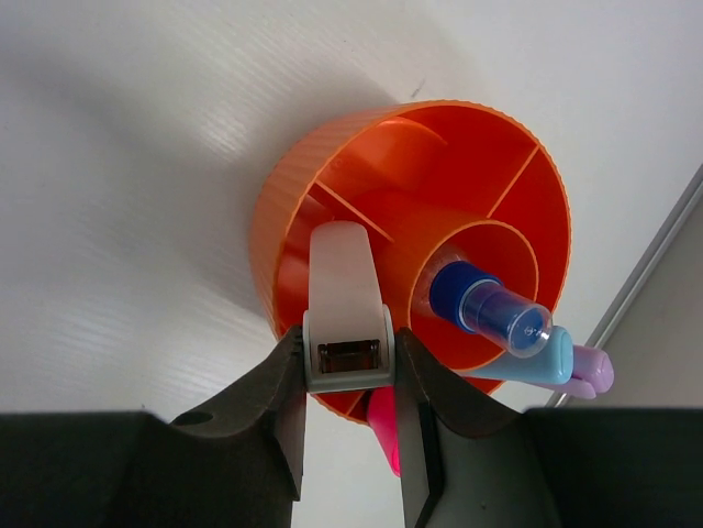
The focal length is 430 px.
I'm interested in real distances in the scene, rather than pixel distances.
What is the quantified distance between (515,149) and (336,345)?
0.126 meters

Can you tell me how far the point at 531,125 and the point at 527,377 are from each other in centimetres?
19.3

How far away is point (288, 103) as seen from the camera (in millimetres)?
231

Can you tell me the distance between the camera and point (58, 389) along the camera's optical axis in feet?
0.749

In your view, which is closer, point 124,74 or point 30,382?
point 124,74

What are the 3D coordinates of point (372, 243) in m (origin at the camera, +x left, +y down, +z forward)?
(-0.007, -0.009, 0.175)

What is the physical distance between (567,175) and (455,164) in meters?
0.149

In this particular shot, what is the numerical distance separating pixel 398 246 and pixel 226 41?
13.9cm

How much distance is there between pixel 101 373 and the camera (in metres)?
0.234

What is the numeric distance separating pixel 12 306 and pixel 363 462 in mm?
243

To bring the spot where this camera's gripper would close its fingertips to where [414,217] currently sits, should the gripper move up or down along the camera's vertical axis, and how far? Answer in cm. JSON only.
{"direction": "up", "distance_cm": 4.3}

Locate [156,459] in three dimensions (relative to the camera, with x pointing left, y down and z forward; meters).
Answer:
(0.015, 0.014, 0.031)

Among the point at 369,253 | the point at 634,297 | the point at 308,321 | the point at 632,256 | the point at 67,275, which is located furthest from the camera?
the point at 634,297

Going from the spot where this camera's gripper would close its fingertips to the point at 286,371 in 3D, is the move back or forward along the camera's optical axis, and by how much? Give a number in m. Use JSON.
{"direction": "back", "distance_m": 0.050}

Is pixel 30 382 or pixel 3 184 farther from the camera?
pixel 30 382

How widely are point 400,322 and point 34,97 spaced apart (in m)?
0.187

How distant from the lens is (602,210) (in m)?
0.350

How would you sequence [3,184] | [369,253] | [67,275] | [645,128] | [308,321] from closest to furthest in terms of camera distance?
[308,321] → [369,253] → [3,184] → [67,275] → [645,128]

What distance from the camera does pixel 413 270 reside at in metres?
0.155

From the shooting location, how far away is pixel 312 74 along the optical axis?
232mm

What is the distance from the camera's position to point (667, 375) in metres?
0.417

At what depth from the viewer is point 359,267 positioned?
0.460 feet

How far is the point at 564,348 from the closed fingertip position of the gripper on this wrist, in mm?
87

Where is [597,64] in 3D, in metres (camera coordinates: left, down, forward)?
(-0.171, -0.144, 0.305)

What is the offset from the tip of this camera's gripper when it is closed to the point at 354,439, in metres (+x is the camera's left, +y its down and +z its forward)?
(0.000, 0.102, 0.166)

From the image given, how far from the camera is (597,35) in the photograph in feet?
0.975

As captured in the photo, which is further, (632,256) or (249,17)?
(632,256)
